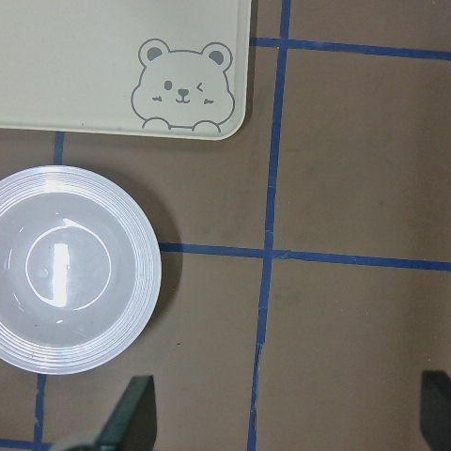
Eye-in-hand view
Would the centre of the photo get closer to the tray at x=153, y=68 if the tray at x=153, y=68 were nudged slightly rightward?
Yes
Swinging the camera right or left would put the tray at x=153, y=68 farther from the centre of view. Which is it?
Right
